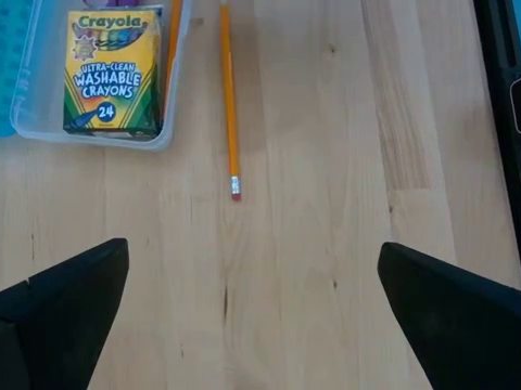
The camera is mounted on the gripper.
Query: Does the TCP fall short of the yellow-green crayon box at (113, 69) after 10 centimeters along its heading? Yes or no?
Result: yes
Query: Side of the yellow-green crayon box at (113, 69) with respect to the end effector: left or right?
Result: left
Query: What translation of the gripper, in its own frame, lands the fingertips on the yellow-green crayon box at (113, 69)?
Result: left: 9.6 centimeters; up: 5.7 centimeters; forward: 19.4 centimeters
